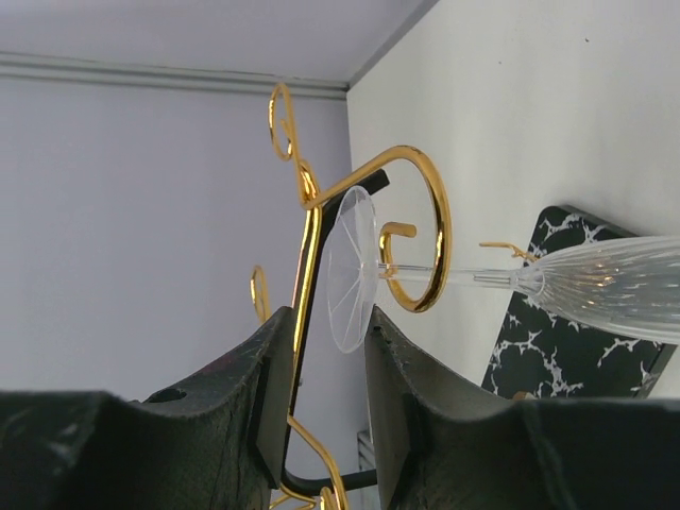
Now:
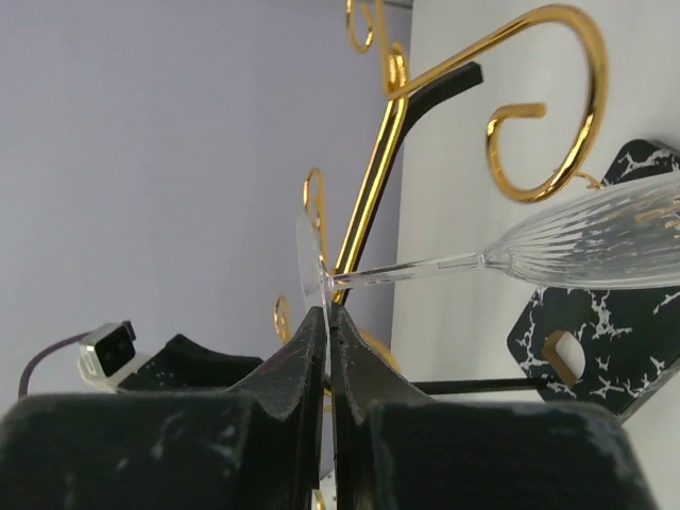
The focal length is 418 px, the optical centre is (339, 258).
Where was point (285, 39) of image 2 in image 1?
[231, 139]
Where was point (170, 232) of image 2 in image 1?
[130, 334]
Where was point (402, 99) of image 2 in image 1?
[316, 209]
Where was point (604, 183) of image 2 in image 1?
[531, 247]
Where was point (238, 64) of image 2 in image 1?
[188, 165]
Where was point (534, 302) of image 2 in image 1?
[493, 365]
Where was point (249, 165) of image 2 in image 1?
[206, 258]
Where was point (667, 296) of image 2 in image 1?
[606, 349]
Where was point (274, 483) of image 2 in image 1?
on the gripper
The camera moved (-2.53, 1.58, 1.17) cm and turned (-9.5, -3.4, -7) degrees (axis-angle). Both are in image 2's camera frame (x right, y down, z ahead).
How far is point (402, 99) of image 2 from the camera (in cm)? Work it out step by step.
Same point in image 1: (316, 209)
Lens distortion: small
Corrected for the turn = (316, 209) rotated by (9.5, 3.4, 7) degrees = (351, 136)
Disparity in x = 351 - 402 = -51 px
Pixels from centre = 351 - 339 = 12 px
Depth = (focal length * move right - pixels from centre * move ahead) / disparity = (418 * (-2.53) - 12 * 1.17) / (-51) = (-1057.54 - 14.04) / (-51) = -1071.58 / (-51) = 21.0 cm
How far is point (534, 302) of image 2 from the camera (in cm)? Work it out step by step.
Same point in image 1: (493, 365)
Lens distortion: small
Corrected for the turn = (493, 365) rotated by (9.5, 3.4, 7) degrees = (506, 314)
Disparity in x = 506 - 534 = -28 px
Pixels from centre = 506 - 339 = 167 px
Depth = (focal length * move right - pixels from centre * move ahead) / disparity = (418 * (-2.53) - 167 * 1.17) / (-28) = (-1057.54 - 195.39) / (-28) = -1252.93 / (-28) = 44.7 cm
